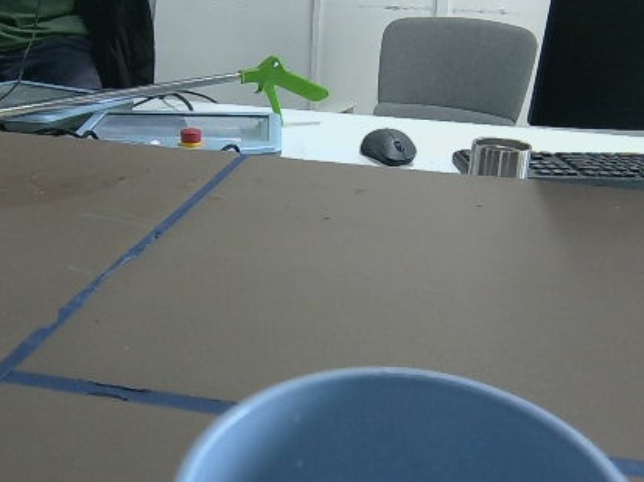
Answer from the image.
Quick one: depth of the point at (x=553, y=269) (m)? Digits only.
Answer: 0.48
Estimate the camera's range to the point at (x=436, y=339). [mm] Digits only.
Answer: 382
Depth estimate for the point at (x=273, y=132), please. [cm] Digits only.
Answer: 106
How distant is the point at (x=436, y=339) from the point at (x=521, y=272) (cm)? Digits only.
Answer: 12
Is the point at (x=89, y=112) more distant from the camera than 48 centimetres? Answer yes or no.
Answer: Yes.
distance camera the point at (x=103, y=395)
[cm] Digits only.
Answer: 32
